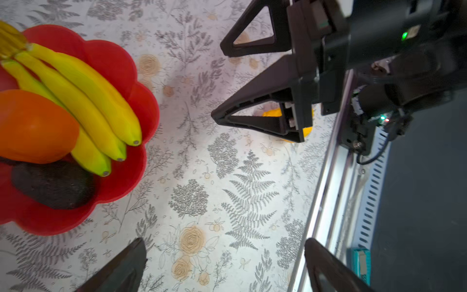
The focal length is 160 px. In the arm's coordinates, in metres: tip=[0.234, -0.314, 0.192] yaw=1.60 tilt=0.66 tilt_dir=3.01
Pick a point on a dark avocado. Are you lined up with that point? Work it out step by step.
Dark avocado: pixel (57, 184)
Going straight down, the gripper lands at: (213, 204)
Error right in the picture ≈ -0.188 m
Error up in the picture ≈ 0.033 m
Picture right, in the arm's axes = (cos(yaw), sin(yaw)) = (cos(1.60), sin(1.60)) = (-0.029, 1.000)
Picture up, in the arm's axes = (-sin(yaw), cos(yaw)) = (-1.000, -0.029)
Move = error right × picture right + error up × picture up = -0.188 × (-0.029, 1.000) + 0.033 × (-1.000, -0.029) = (-0.028, -0.189) m
Goal = tip + move = (0.234, -0.314) + (-0.028, -0.189) = (0.206, -0.503) m
Length of the move = √((-0.028)² + (-0.189)²) = 0.191 m
Lined up (within 0.02 m)? 0.191 ≥ 0.02, so no
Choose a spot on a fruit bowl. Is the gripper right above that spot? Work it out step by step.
Fruit bowl: pixel (41, 220)
Going straight down, the gripper lands at: (213, 204)
Error right in the picture ≈ -0.209 m
Error up in the picture ≈ -0.008 m
Picture right, in the arm's axes = (cos(yaw), sin(yaw)) = (cos(1.60), sin(1.60)) = (-0.029, 1.000)
Picture up, in the arm's axes = (-sin(yaw), cos(yaw)) = (-1.000, -0.029)
Move = error right × picture right + error up × picture up = -0.209 × (-0.029, 1.000) + (-0.008) × (-1.000, -0.029) = (0.014, -0.209) m
Goal = tip + move = (0.234, -0.314) + (0.014, -0.209) = (0.248, -0.523) m
Length of the move = √(0.014² + (-0.209)²) = 0.209 m
Lined up (within 0.02 m)? 0.209 ≥ 0.02, so no
